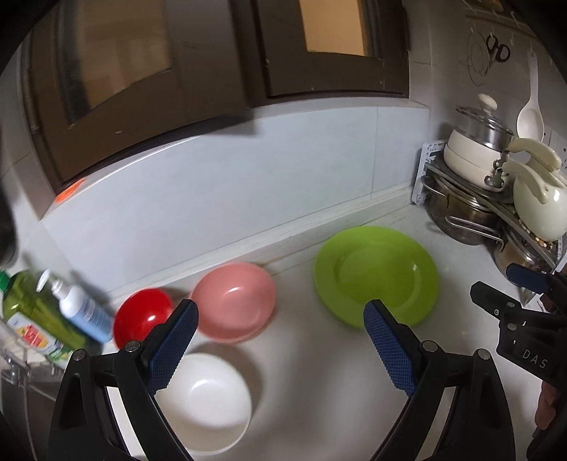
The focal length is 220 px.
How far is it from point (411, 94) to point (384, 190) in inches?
10.30

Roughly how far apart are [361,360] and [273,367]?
118 millimetres

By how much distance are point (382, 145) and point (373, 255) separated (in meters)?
0.207

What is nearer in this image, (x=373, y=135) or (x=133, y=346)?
(x=133, y=346)

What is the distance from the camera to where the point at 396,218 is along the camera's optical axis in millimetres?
442

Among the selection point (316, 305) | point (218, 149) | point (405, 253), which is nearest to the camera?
point (218, 149)

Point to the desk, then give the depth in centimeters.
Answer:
(312, 372), 24.3 centimeters

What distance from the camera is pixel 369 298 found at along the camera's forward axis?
0.309 metres

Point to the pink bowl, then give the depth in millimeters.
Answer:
(234,301), 322 millimeters

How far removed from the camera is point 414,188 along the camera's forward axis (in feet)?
1.473

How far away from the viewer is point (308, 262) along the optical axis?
0.383 m

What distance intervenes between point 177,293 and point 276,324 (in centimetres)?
18.5

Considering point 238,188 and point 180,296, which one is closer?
point 238,188

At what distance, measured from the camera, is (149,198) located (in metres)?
0.249

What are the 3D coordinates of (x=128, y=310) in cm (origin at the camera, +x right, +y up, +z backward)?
(-24.7, -11.3, -27.7)

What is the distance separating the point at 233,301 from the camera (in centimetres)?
32.2

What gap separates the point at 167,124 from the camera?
7.77 inches

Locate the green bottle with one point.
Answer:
(32, 312)

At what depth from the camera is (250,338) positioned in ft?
0.952

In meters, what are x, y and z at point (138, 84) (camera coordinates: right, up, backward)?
(-0.159, 0.174, -0.156)

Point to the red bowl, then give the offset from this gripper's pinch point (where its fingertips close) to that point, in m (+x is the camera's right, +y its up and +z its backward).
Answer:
(142, 317), offset (-0.228, -0.092, -0.159)

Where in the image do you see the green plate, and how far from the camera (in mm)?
(376,277), 336 mm

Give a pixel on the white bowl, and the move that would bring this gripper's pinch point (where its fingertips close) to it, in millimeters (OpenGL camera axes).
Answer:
[204,401], offset (-103, -181, -90)
